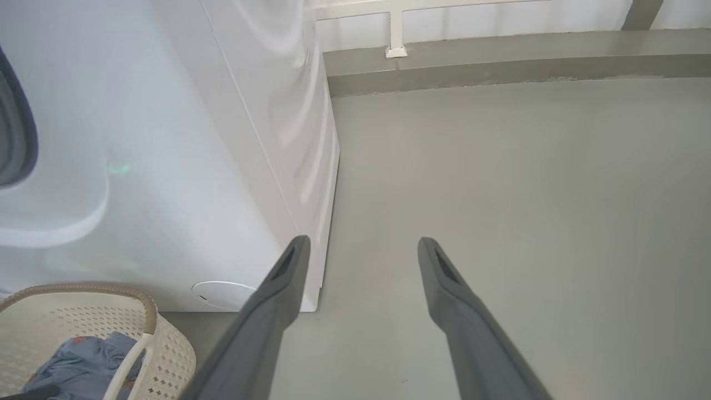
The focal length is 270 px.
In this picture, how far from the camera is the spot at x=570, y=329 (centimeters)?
Roughly 35.8 cm.
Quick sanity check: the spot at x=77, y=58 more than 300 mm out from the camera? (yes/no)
no
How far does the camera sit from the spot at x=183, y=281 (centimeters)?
Somewhere near 34.1 cm.
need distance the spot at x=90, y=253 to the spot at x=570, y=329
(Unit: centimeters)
I'd say 60.9 cm.
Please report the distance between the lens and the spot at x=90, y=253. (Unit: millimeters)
About 298 mm.
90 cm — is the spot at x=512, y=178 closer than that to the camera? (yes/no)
yes
